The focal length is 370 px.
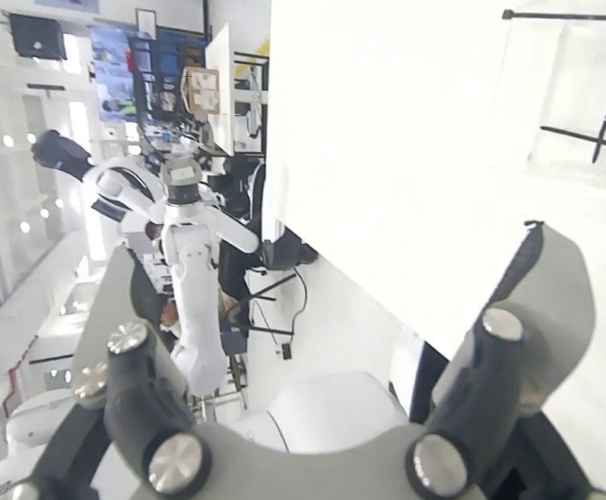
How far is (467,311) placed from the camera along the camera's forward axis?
0.944 ft

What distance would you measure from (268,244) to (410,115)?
6.578ft

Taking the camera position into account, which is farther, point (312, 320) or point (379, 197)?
point (312, 320)

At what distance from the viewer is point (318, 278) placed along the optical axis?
2.438 meters

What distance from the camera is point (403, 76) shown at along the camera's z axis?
0.340 metres

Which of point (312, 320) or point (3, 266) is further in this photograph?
point (3, 266)

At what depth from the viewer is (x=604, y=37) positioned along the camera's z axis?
0.583ft

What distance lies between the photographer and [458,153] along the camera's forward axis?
282 mm

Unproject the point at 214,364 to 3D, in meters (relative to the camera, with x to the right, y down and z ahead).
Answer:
(-0.190, 0.252, 0.790)

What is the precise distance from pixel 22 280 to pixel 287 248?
5.987 metres

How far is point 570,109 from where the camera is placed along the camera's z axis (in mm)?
198

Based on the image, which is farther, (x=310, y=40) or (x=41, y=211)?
(x=41, y=211)

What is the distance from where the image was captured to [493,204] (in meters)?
0.255

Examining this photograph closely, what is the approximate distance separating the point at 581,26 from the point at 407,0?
0.191 m

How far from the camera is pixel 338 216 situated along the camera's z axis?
501 mm

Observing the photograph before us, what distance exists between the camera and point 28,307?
17.793ft

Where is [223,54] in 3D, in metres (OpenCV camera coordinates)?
(-0.382, -0.976, 1.655)

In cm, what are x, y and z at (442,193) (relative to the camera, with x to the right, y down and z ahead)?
(12.9, -5.2, 30.3)

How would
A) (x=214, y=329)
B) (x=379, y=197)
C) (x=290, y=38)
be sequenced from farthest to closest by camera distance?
(x=214, y=329) > (x=290, y=38) > (x=379, y=197)

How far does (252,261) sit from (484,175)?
263.3 centimetres

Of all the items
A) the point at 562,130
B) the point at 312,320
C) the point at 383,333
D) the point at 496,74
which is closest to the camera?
the point at 562,130

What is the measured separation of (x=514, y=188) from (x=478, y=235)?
47 millimetres

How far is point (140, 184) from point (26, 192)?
5.542 metres
